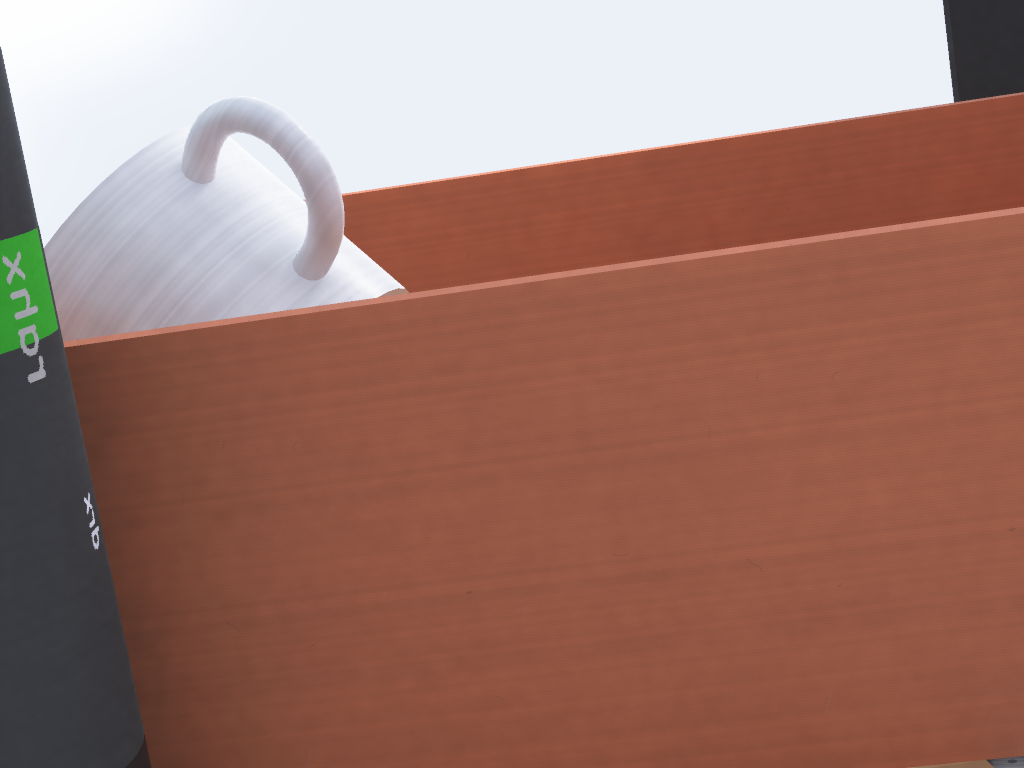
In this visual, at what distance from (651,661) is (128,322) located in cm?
18.1

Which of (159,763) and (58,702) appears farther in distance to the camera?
(159,763)

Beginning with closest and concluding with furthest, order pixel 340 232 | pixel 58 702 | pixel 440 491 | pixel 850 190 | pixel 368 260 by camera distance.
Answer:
pixel 58 702, pixel 440 491, pixel 340 232, pixel 368 260, pixel 850 190

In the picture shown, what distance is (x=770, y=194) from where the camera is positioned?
680 millimetres

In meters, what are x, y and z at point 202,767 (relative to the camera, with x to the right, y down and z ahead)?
(-0.072, 0.089, 0.434)

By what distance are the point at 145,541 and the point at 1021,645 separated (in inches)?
7.74

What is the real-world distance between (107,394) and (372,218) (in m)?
0.291

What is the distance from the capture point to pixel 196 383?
16.30 inches

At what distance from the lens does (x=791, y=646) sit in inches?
16.21

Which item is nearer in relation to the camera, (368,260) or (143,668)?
(143,668)

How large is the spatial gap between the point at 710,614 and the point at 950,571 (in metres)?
0.053

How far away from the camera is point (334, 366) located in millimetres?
410

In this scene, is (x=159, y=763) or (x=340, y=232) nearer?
(x=159, y=763)

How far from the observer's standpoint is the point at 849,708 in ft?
1.356

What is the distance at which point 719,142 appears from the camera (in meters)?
0.678

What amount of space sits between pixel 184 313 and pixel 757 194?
25.6cm

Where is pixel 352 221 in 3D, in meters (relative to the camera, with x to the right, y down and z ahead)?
(-0.060, -0.061, 0.699)

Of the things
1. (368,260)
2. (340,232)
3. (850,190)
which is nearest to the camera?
(340,232)

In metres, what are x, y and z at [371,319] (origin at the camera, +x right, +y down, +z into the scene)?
(-0.031, -0.014, 0.406)

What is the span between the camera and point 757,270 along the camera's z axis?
1.296ft

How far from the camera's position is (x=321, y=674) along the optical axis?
42.6cm

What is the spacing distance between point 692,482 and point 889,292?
2.32 inches

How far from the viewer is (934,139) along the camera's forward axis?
2.195ft
